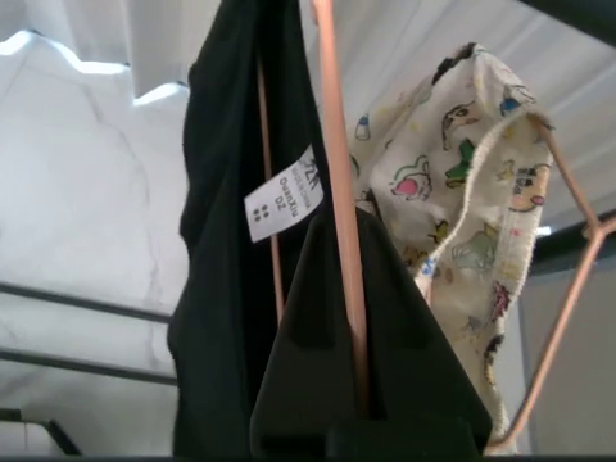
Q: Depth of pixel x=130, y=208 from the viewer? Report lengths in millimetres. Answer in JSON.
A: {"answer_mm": 1140}
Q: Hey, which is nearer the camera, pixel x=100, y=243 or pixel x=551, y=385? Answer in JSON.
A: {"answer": "pixel x=100, y=243"}
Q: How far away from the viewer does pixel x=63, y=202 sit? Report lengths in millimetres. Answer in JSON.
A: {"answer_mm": 1090}
